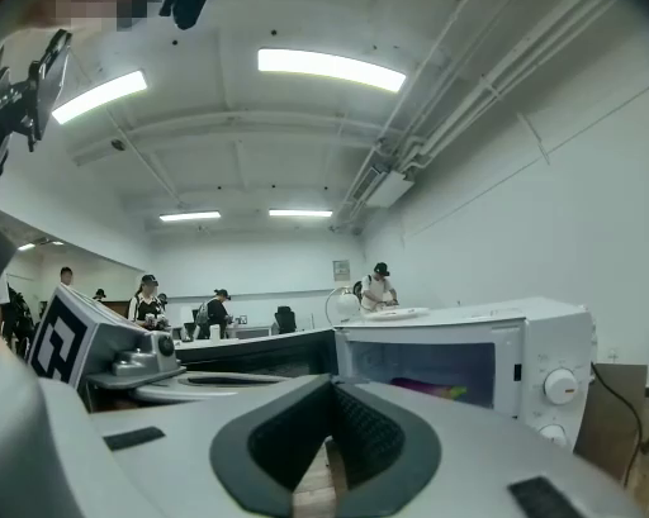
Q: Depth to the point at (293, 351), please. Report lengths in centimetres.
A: 32.3 centimetres
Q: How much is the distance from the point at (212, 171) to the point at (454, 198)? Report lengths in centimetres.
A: 390.3 centimetres
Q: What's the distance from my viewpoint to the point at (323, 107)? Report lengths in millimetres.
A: 2221 millimetres
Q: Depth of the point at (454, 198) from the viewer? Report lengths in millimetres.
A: 2300 millimetres
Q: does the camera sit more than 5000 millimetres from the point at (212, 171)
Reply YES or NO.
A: NO
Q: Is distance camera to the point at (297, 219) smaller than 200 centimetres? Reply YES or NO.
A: NO
